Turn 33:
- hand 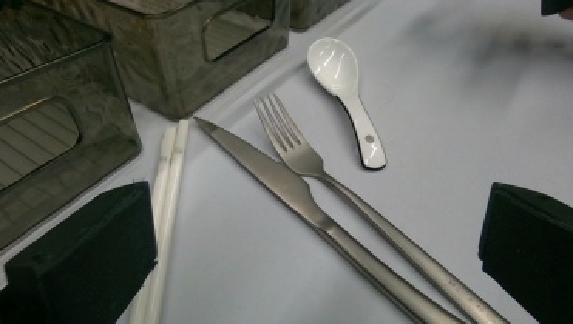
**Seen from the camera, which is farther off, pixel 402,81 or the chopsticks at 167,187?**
pixel 402,81

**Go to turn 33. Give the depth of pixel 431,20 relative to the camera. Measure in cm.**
38.8

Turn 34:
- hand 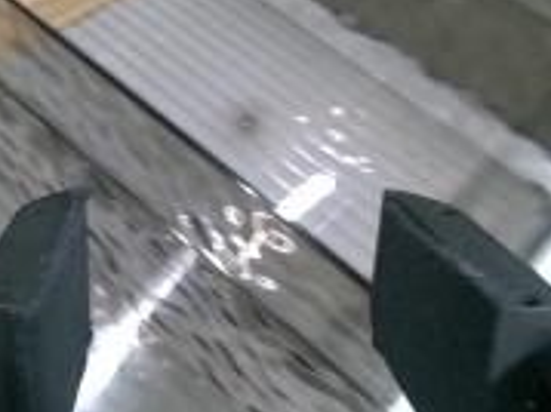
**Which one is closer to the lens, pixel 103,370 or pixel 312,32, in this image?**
pixel 103,370

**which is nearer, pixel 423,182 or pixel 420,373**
pixel 420,373

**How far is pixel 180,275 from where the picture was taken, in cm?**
21.3

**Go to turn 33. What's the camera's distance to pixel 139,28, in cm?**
19.5

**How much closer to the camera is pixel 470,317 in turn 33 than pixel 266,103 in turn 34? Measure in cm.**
17.8

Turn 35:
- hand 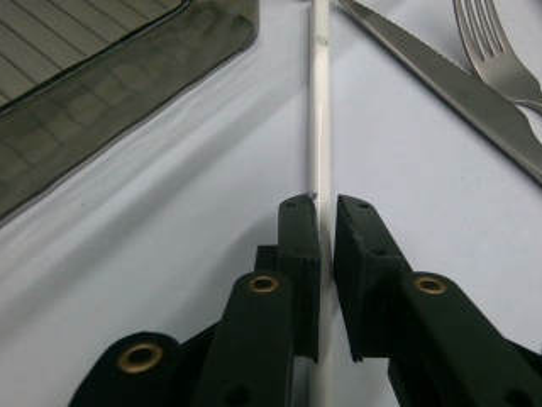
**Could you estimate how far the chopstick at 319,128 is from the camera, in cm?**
13.3

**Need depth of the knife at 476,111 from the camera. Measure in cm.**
13.6

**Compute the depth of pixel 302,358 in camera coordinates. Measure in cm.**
8.5

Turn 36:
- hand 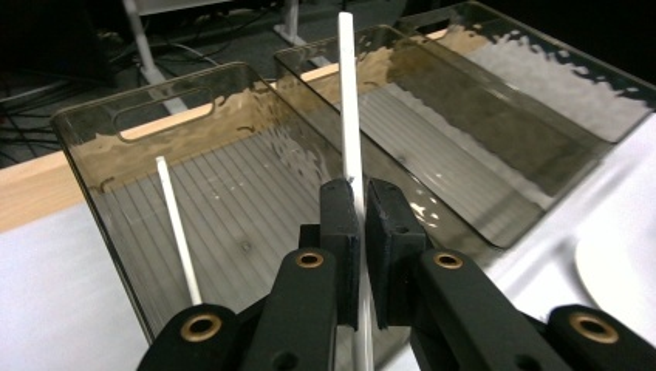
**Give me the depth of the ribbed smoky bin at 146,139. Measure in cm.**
29.7

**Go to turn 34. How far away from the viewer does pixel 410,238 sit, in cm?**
9.2

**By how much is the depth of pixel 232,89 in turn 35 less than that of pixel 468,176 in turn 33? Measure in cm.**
7.7

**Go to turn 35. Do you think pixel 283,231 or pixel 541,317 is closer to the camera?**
pixel 283,231

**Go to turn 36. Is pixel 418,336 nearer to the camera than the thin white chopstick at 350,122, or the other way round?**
pixel 418,336

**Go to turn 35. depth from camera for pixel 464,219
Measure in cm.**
11.9

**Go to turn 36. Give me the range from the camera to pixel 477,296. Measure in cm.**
6.0

